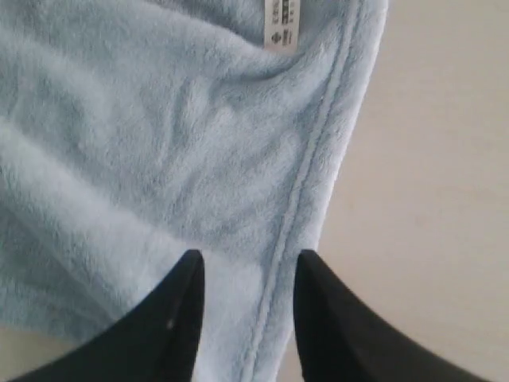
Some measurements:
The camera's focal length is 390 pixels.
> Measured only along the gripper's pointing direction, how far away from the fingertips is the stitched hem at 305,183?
Estimated 12.0 cm.
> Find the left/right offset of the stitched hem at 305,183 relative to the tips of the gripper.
For the stitched hem at 305,183: 3.4 cm right.
